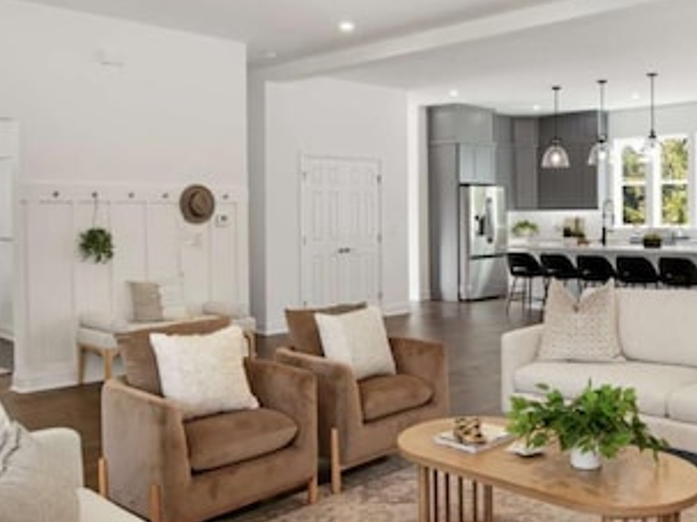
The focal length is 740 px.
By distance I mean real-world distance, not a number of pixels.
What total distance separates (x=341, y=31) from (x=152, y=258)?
2.71 meters

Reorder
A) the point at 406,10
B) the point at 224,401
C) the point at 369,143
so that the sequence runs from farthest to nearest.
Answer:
1. the point at 369,143
2. the point at 406,10
3. the point at 224,401

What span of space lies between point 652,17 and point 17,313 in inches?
224

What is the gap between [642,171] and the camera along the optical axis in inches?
433

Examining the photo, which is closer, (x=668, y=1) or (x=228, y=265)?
(x=668, y=1)

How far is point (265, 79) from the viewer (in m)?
8.66

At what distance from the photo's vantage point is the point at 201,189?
7322 mm

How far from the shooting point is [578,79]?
8787 millimetres

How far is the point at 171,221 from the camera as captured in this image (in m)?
7.25

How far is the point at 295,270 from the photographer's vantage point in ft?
29.6

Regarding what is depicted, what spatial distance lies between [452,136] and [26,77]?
621 cm

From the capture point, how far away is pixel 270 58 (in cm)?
820

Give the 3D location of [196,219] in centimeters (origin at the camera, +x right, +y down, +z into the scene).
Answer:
(-138, -41, 736)

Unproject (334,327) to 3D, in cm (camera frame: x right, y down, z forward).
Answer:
(-6, 37, 428)

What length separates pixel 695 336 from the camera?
162 inches

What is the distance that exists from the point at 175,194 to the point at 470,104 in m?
5.48

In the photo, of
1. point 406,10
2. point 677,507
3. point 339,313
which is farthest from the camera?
point 406,10

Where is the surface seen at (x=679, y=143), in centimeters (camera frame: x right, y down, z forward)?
(503, -178, 1054)

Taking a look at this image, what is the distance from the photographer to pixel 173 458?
333 centimetres

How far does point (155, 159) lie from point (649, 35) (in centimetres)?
471

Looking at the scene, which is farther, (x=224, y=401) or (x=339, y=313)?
(x=339, y=313)

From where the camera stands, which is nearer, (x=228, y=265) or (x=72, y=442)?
(x=72, y=442)

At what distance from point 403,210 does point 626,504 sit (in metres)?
8.00
